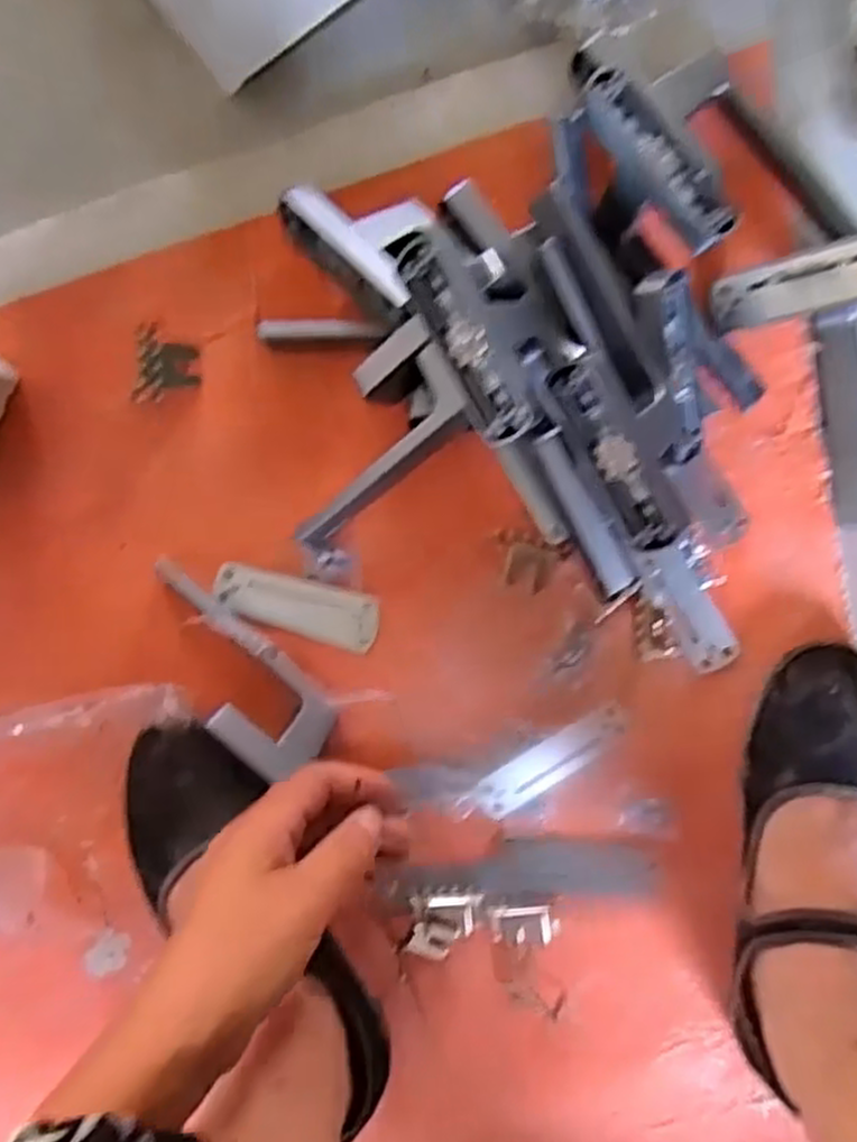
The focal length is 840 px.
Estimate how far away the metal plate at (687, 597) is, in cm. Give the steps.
Edge pixels: (658, 549), (716, 672)
Actual size ≈ 7.7 cm
Size in pixels = √((716 - 658)² + (672 - 549)²) = 136 px
Distance from the camera = focal length · actual size / size in pixels = 840 · 7.7 / 136 = 47.6 cm
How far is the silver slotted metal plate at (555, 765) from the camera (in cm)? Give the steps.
Edge pixels: (475, 809), (619, 716)
Actual size ≈ 10.0 cm
Size in pixels = √((619 - 475)² + (809 - 716)²) = 171 px
Distance from the camera = focal length · actual size / size in pixels = 840 · 10.0 / 171 = 49.1 cm
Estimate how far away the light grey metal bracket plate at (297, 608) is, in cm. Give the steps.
Edge pixels: (214, 581), (378, 629)
Actual size ≈ 10.0 cm
Size in pixels = √((378 - 214)² + (629 - 581)²) = 171 px
Distance from the camera = focal length · actual size / size in pixels = 840 · 10.0 / 171 = 49.1 cm
